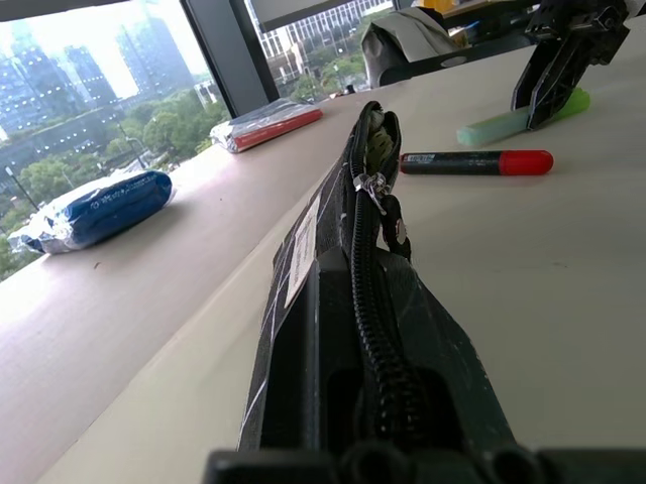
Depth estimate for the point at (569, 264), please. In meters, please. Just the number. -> 0.190
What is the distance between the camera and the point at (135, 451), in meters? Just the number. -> 0.184
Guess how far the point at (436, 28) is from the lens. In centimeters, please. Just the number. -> 114.2
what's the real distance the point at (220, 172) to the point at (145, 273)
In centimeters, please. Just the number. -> 25.1
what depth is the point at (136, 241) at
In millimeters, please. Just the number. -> 447
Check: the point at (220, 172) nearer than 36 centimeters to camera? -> no
